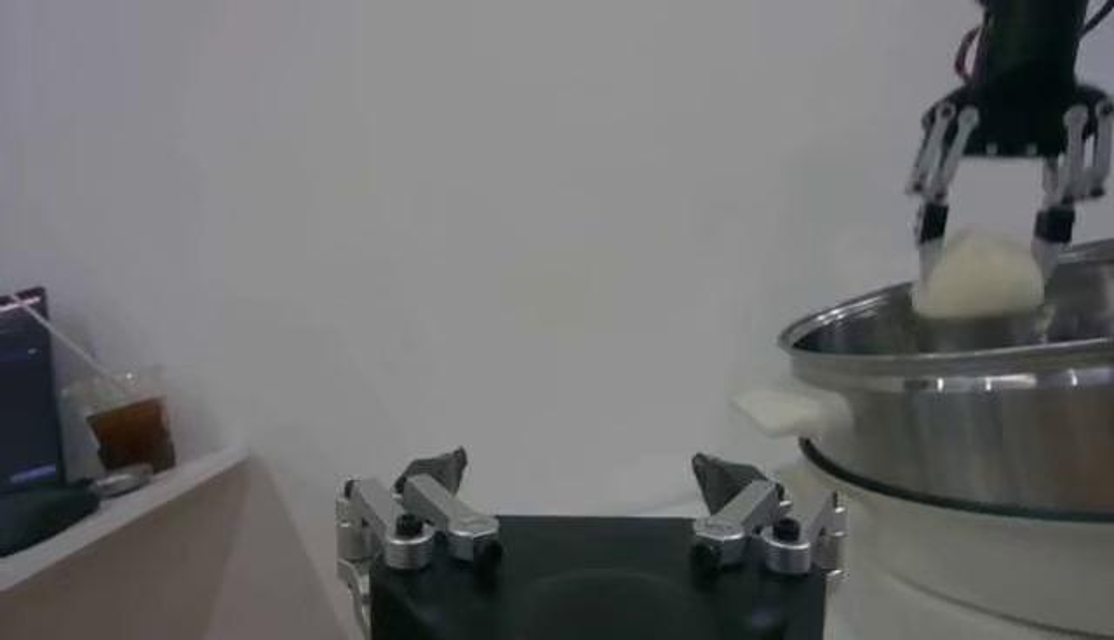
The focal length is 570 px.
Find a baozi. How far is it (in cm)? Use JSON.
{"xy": [979, 277], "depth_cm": 34.8}
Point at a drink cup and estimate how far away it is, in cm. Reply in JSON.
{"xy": [131, 426], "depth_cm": 64.6}
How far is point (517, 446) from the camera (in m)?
0.70
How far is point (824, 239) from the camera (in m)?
0.65
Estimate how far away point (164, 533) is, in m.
0.73
